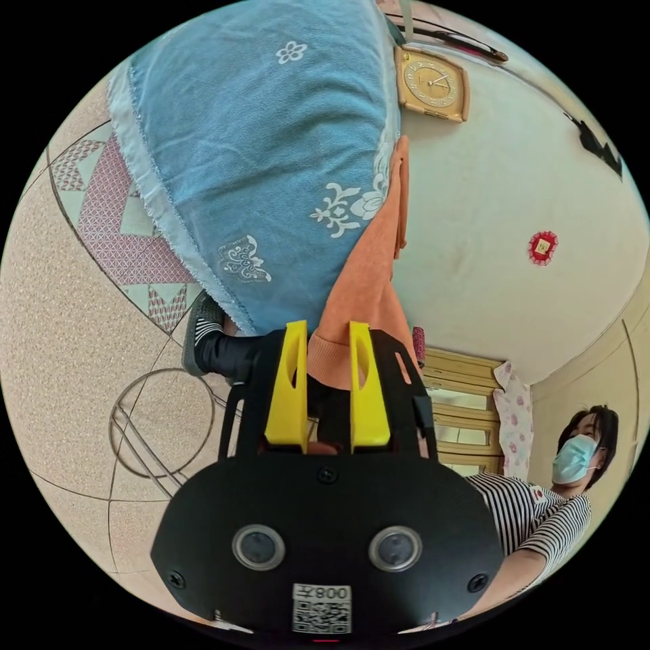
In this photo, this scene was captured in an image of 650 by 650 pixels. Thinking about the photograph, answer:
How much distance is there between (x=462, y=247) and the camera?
1.008m

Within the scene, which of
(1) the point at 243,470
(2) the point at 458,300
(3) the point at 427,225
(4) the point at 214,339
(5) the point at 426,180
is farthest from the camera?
(2) the point at 458,300

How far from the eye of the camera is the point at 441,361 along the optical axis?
1.929 metres

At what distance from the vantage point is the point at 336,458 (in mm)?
51

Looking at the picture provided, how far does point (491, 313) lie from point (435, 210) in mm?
1089

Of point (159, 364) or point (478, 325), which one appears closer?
point (159, 364)

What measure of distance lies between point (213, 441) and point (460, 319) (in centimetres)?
209.9

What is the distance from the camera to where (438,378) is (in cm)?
183.9

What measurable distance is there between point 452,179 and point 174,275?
4.435 feet

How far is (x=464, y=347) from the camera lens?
6.070 feet

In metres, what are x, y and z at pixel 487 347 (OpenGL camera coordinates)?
(1.821, -0.189, -1.701)

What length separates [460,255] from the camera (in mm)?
1064

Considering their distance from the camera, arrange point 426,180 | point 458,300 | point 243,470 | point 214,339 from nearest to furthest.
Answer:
point 243,470 < point 214,339 < point 426,180 < point 458,300

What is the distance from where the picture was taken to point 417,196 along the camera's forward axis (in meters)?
0.858

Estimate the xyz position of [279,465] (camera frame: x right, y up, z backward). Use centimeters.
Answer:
(-1.4, -4.1, -4.9)

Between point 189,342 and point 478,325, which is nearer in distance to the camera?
point 189,342

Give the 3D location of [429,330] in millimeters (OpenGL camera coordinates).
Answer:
(1089, 4, -1848)

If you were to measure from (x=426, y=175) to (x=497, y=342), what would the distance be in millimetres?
1827

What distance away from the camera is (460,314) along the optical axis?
1.504 metres

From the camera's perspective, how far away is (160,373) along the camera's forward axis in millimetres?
494

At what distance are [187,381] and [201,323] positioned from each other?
0.265 m

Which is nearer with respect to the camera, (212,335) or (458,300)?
(212,335)

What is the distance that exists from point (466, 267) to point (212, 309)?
5.065 feet
